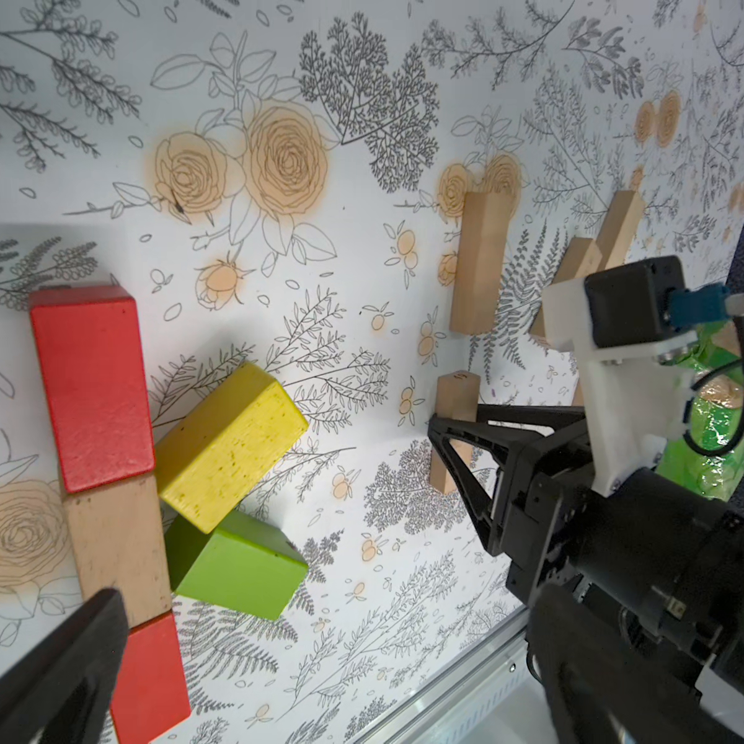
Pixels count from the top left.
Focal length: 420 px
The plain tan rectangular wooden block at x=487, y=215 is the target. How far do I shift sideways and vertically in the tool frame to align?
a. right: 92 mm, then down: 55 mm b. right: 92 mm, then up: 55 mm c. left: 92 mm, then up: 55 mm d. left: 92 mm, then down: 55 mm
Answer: b
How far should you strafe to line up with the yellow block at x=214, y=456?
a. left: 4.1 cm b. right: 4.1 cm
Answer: a
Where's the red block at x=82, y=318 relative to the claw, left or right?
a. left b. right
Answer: a
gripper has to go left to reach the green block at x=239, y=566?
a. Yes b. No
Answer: a
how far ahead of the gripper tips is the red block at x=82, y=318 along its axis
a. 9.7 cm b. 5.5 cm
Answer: b
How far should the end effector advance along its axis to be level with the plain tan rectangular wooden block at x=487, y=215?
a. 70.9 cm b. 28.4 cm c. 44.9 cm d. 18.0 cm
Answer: d
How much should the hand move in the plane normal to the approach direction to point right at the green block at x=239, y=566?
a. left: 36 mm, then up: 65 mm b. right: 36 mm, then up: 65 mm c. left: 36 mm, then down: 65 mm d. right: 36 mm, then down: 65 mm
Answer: c
